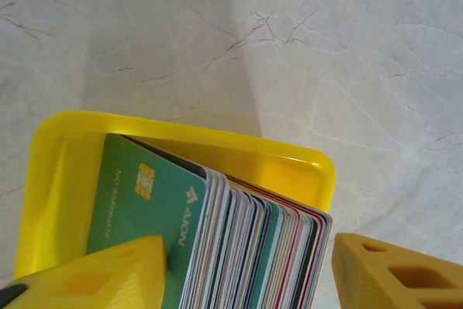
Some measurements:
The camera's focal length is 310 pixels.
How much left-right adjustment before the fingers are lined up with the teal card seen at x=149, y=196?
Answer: left: 1.2 in
